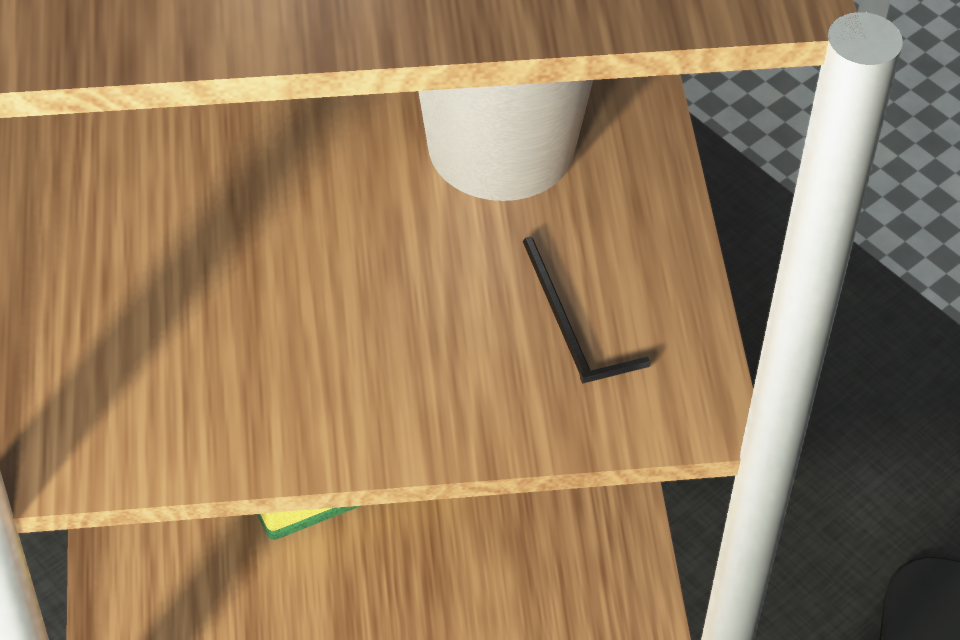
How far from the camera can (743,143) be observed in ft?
7.94

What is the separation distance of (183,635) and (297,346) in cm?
19.1

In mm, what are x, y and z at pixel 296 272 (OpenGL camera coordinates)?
(-61, 16, -703)

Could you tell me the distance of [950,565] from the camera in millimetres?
1064

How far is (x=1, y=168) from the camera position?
0.73 metres

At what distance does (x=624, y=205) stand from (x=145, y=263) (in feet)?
0.54

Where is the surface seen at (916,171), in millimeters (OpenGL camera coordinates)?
(497, 169, -2400)

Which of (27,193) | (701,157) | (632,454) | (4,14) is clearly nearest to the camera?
(4,14)

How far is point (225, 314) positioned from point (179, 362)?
2.4 cm

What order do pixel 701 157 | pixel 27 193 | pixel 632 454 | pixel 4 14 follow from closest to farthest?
pixel 4 14 < pixel 632 454 < pixel 27 193 < pixel 701 157

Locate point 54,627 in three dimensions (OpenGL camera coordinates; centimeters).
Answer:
(-21.1, -15.2, -104.3)

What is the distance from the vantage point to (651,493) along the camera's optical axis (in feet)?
2.86

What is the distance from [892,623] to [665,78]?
15.47 inches

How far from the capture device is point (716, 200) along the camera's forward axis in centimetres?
122.4

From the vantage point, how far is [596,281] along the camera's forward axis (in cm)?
70.3

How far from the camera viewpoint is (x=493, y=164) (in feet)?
2.32

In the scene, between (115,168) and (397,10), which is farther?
(115,168)

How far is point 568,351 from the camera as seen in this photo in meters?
0.69

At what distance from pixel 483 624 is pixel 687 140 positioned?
0.708 feet

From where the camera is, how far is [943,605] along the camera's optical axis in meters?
1.05

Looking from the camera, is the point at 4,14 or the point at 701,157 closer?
the point at 4,14

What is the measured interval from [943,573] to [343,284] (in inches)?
18.77

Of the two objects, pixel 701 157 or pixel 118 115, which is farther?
pixel 701 157
